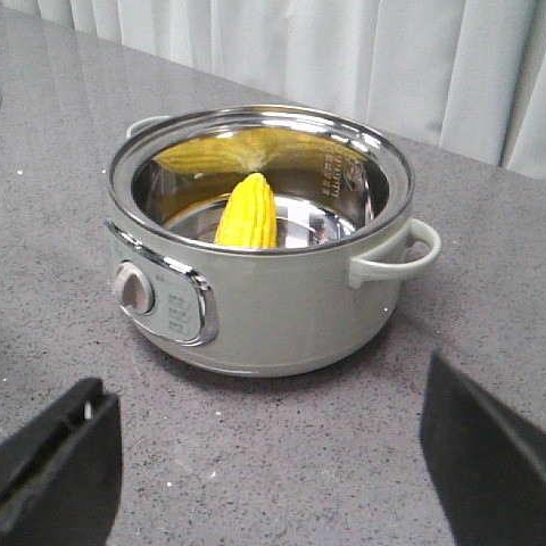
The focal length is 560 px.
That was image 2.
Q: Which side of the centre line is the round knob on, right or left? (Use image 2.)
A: left
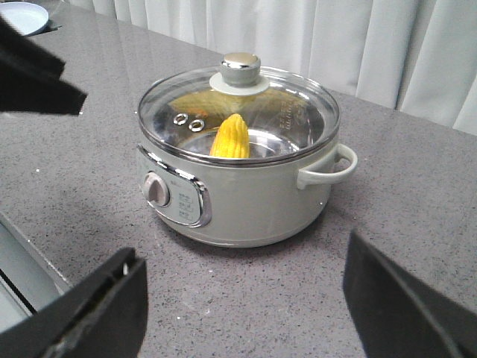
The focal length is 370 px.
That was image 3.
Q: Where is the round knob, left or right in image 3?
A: left
